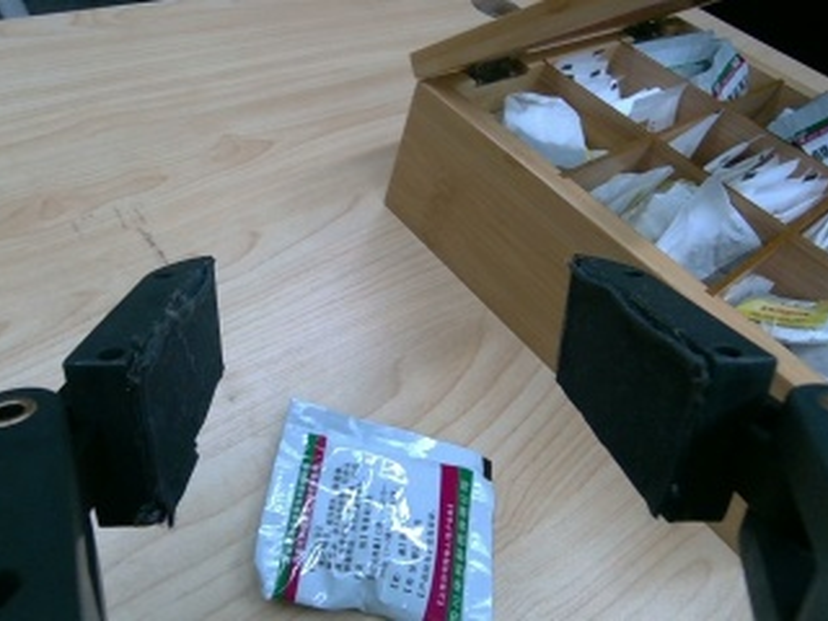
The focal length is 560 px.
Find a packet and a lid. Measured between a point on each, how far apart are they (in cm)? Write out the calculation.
Packet: pixel (376, 523), depth ≈ 18.7 cm
Lid: pixel (448, 58), depth ≈ 23.3 cm
Offset across the image ≈ 18.0 cm
Depth offset = 23.3 − 18.7 = 4.6 cm
Straight-line distance = √(offset across the image² + depth offset²) = √(18.0² + 4.6²) = 18.6 cm
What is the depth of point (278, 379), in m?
0.23
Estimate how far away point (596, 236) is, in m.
0.21
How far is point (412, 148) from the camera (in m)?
0.27
